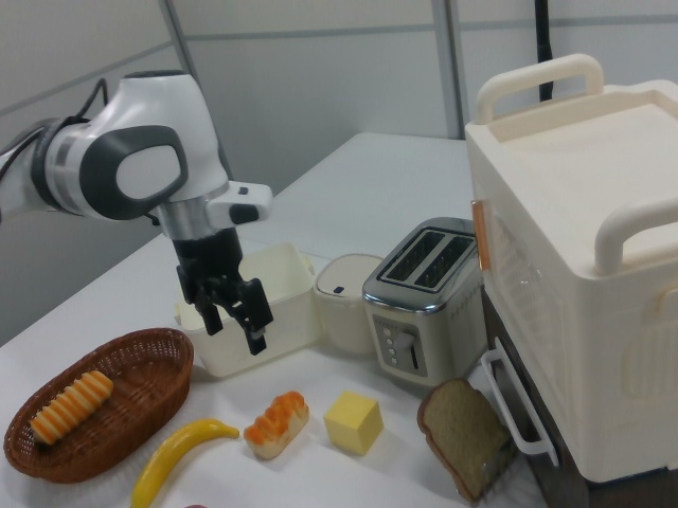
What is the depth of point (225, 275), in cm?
74.9
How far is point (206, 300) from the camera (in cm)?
81.8
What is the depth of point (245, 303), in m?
0.742
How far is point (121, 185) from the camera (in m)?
0.607
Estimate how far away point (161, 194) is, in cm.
64.5
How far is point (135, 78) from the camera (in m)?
0.645
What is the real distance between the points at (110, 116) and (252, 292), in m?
0.246
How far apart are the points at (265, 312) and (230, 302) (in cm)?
4.7
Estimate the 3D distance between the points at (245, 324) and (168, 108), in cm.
26.5
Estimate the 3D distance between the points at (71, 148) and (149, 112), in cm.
8.2
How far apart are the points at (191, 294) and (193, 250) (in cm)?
12.6
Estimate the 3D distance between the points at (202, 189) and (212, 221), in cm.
3.7
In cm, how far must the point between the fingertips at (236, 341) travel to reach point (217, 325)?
4.4
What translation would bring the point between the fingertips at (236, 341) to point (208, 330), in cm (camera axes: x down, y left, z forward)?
-1.1, 4.1, 2.0
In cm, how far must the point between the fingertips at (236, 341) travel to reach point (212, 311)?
5.3
